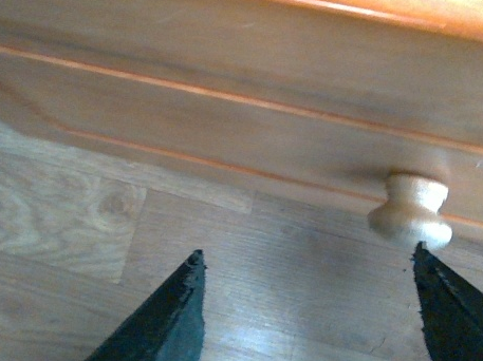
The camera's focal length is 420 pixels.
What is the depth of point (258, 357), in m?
0.423
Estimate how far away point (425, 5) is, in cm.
6.4
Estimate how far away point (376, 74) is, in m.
0.082
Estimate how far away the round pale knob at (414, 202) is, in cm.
12.8
